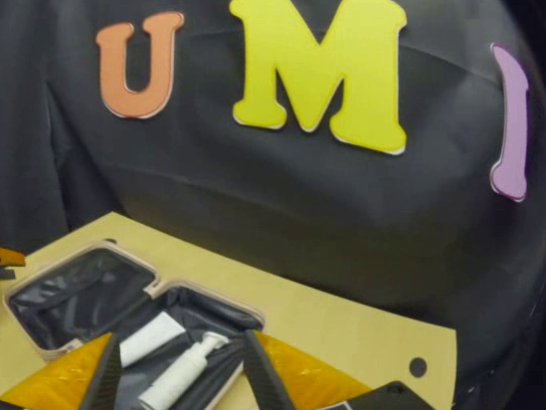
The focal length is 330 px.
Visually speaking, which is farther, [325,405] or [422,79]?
[422,79]

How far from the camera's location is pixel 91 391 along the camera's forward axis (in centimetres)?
7.8

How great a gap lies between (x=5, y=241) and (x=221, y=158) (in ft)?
2.571

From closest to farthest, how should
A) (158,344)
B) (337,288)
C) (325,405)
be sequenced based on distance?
1. (325,405)
2. (158,344)
3. (337,288)

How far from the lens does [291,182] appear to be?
705 millimetres

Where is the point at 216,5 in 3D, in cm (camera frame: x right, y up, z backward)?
(-8.0, 50.6, -60.0)

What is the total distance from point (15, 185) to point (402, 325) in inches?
45.13

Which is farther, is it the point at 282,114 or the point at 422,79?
the point at 282,114

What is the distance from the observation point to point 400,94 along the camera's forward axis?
53.8cm

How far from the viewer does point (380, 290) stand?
2.337 ft

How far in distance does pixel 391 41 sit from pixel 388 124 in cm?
17.9

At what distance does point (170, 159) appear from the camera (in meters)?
0.787

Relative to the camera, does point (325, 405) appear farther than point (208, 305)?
No

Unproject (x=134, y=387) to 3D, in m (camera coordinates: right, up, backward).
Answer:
(-0.190, -0.317, -0.392)

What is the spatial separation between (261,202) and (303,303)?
270 millimetres

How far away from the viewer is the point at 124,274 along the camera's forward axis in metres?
0.643

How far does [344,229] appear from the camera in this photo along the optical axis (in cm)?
69.8

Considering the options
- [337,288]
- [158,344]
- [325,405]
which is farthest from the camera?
[337,288]

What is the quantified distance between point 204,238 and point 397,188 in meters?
0.506

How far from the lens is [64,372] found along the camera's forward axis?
3.32 inches

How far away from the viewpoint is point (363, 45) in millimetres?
530

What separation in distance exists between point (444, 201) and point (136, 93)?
76.2 centimetres

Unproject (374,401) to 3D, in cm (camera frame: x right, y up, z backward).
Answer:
(3.7, -6.4, -7.9)
